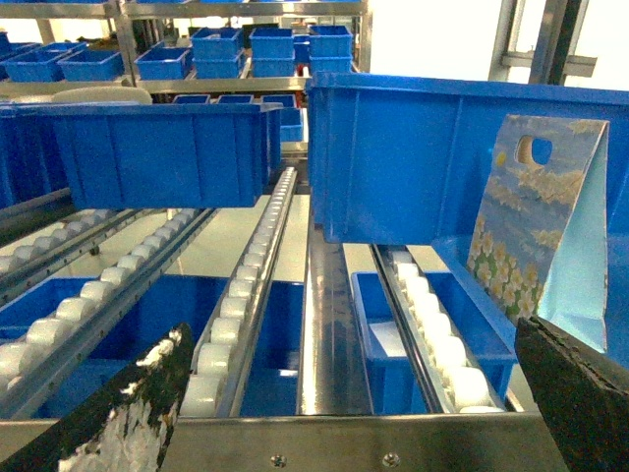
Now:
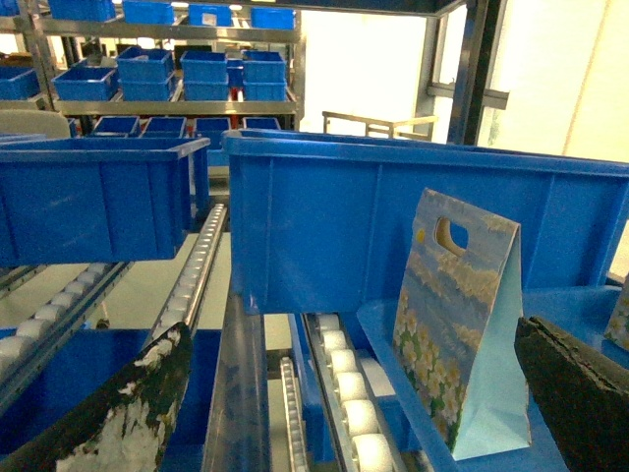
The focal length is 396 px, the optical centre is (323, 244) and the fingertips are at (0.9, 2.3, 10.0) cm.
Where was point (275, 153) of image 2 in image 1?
[362, 86]
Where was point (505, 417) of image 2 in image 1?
[581, 322]
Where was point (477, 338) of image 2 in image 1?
[557, 237]
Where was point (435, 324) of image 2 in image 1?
[513, 237]
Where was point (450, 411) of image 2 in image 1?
[525, 312]
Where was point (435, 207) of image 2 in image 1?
[518, 129]
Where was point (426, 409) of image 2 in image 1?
[503, 315]
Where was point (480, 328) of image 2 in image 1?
[560, 228]
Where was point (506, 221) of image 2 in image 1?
[594, 121]
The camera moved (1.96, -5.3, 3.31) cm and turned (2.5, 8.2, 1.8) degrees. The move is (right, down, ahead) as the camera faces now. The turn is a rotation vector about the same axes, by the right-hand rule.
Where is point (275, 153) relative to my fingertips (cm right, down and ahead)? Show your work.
In image 1: (362, 86)
Lens distortion: small
With the camera's turn undone = (362, 86) rotated by (-2.5, -8.2, -1.8) degrees = (300, 106)
Disparity in y = 106 - 153 = -47 px
Pixels from centre = 106 - 244 = -138 px
Depth = (focal length * move down - pixels from centre * move ahead) / disparity = (396 * (-5.3) - (-138) * 3.31) / (-47) = (-2098.8 - (-456.78)) / (-47) = -1642.02 / (-47) = 34.9 cm
Right of the camera = (x - centre x) * depth / focal length = (275 - 323) * 34.9 / 396 = -4.2 cm
Down from the camera = (y - centre y) * depth / focal length = (153 - 244) * 34.9 / 396 = -8.0 cm
From the fingertips = (right, down, depth) - fingertips = (-4.2, -8.0, 34.9) - (0.9, 2.3, 10.0) = (-5.1, -10.3, 24.9) cm
Between the fingers? no
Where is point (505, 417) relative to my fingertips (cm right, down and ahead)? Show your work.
In image 1: (581, 322)
Lens distortion: small
With the camera's turn undone = (581, 322) rotated by (-2.5, -8.2, -1.8) degrees = (511, 327)
Disparity in y = 327 - 417 = -90 px
Pixels from centre = 327 - 244 = 83 px
Depth = (focal length * move down - pixels from centre * move ahead) / disparity = (396 * (-5.3) - 83 * 3.31) / (-90) = (-2098.8 - 274.73) / (-90) = -2373.53 / (-90) = 26.4 cm
Right of the camera: about 12.3 cm
Down from the camera: about 11.7 cm
From the fingertips = (right, down, depth) - fingertips = (12.3, 11.7, 26.4) - (0.9, 2.3, 10.0) = (11.4, 9.4, 16.4) cm
Between the fingers? no
